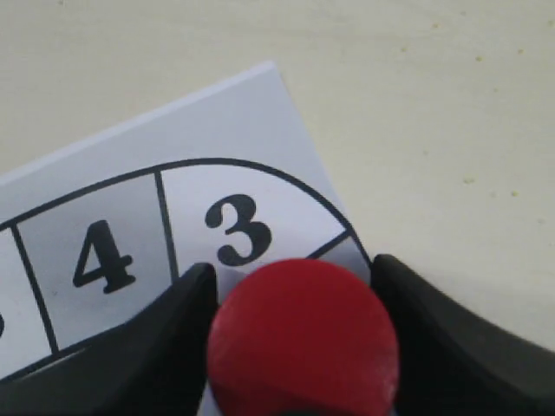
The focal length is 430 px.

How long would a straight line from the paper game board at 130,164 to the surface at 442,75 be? About 11.3 cm apart.
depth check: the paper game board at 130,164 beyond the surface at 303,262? Yes.
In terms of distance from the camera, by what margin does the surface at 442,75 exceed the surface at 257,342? 7.3 cm farther.
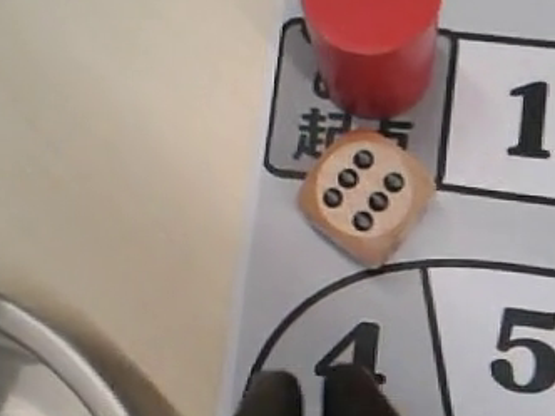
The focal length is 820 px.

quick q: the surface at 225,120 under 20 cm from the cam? No.
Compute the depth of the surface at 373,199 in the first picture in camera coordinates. I'd estimate 13.9 cm.
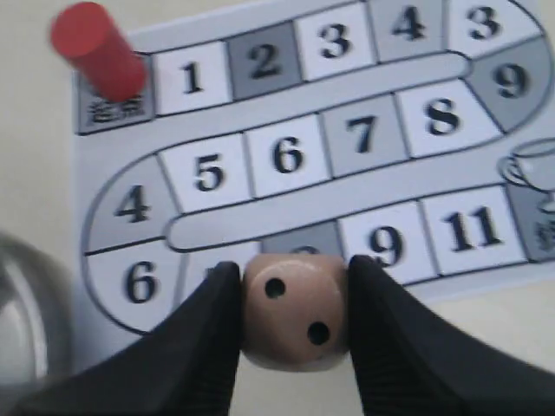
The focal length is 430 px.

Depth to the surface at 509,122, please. I'd say 24.9 cm.
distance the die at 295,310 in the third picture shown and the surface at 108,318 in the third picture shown Around 17.8 cm.
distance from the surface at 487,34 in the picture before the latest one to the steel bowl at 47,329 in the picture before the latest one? approx 15.2 cm
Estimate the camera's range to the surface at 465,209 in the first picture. Roughly 13.6 cm from the viewpoint.
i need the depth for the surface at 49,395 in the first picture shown Looks like 5.7 cm.
